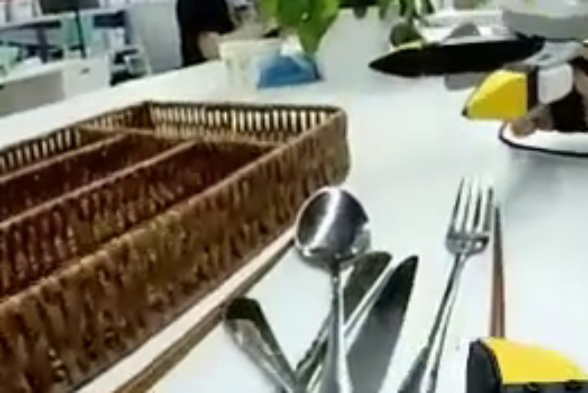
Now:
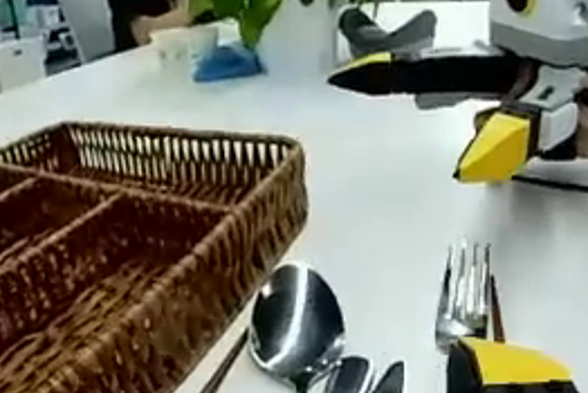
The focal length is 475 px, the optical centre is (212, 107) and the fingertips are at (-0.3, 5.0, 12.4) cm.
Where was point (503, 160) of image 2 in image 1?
[504, 103]
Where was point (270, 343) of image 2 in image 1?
[309, 236]
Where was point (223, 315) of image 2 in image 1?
[275, 224]
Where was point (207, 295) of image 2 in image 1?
[264, 200]
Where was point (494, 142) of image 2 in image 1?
[494, 87]
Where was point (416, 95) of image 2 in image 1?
[444, 77]
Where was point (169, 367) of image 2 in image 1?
[231, 247]
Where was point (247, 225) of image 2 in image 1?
[298, 157]
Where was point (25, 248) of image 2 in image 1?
[113, 177]
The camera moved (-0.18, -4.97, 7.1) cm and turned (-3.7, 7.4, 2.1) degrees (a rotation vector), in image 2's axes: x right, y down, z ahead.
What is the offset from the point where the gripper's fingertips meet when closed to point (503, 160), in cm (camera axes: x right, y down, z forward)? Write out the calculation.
Same point in image 1: (504, 103)
Lens distortion: too large to triangulate
Depth by eye ≈ 19.8 cm
Right of the camera ≈ 14.1 cm
Down from the camera ≈ 2.6 cm
From the fingertips = (right, down, depth) − fingertips = (14.1, 2.6, 19.8) − (-0.3, 5.0, 12.4) = (14.4, -2.4, 7.4) cm
If I closed now, would that point be between the fingertips? no
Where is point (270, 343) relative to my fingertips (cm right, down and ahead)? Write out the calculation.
Same point in image 1: (309, 236)
Lens distortion: too large to triangulate
Depth by eye ≈ 18.8 cm
Right of the camera ≈ 2.5 cm
Down from the camera ≈ 10.3 cm
From the fingertips = (right, down, depth) − fingertips = (2.5, 10.3, 18.8) − (-0.3, 5.0, 12.4) = (2.8, 5.3, 6.4) cm
If I closed now, would that point be between the fingertips? no
